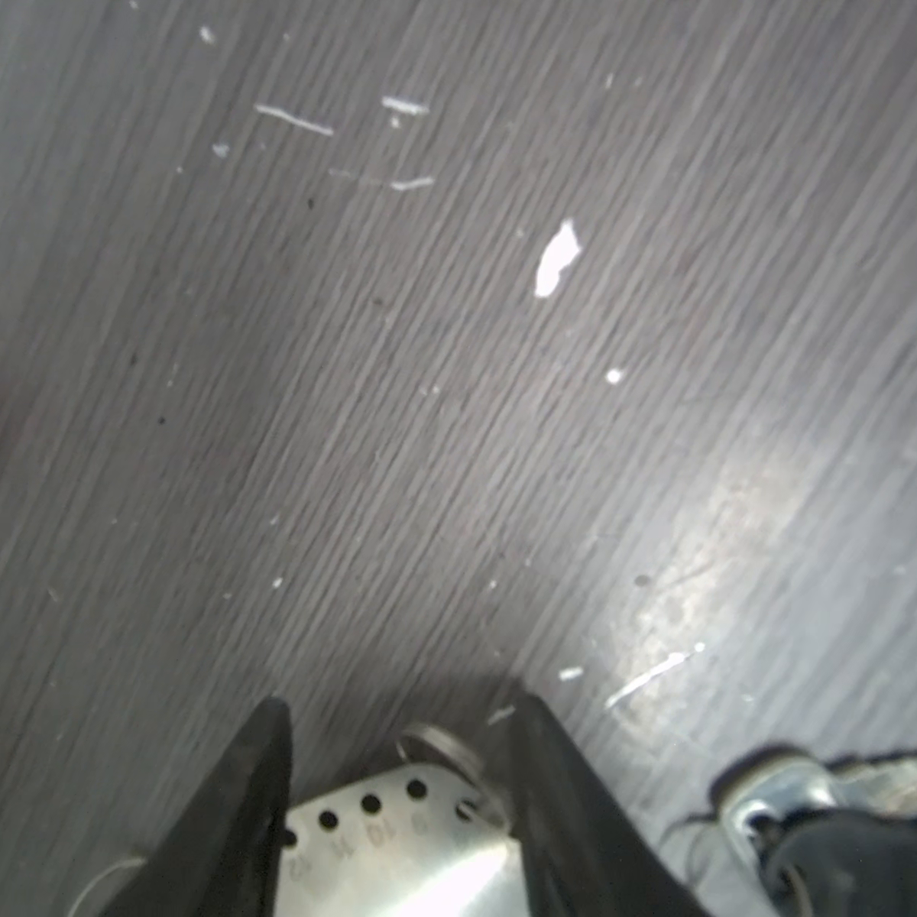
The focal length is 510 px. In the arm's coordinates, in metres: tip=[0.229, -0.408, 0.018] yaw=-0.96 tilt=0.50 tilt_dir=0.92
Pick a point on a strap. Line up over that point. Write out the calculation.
Strap: pixel (406, 842)
Spot straight below the gripper: (397, 713)
Error right in the image ≈ 0.003 m
Error up in the image ≈ -0.020 m
Image right, in the arm's axes = (cos(yaw), sin(yaw)) = (cos(-0.96), sin(-0.96)) = (0.574, -0.819)
Image up, in the arm's axes = (-sin(yaw), cos(yaw)) = (0.819, 0.574)
Move = error right · image right + error up · image up = 0.003 · (0.574, -0.819) + (-0.020) · (0.819, 0.574) = (-0.015, -0.014) m
Goal = tip + move = (0.229, -0.408) + (-0.015, -0.014) = (0.214, -0.422) m
Distance to move = √((-0.015)² + (-0.014)²) = 0.021 m
Already lined up (within 0.02 m)? 0.021 ≥ 0.02, so no
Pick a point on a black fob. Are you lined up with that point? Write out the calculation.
Black fob: pixel (914, 865)
Spot straight below the gripper: (397, 713)
Error right in the image ≈ 0.088 m
Error up in the image ≈ -0.017 m
Image right, in the arm's axes = (cos(yaw), sin(yaw)) = (cos(-0.96), sin(-0.96)) = (0.574, -0.819)
Image up, in the arm's axes = (-sin(yaw), cos(yaw)) = (0.819, 0.574)
Move = error right · image right + error up · image up = 0.088 · (0.574, -0.819) + (-0.017) · (0.819, 0.574) = (0.037, -0.082) m
Goal = tip + move = (0.229, -0.408) + (0.037, -0.082) = (0.266, -0.490) m
Distance to move = √(0.037² + (-0.082)²) = 0.090 m
Lined up (within 0.02 m)? 0.090 ≥ 0.02, so no
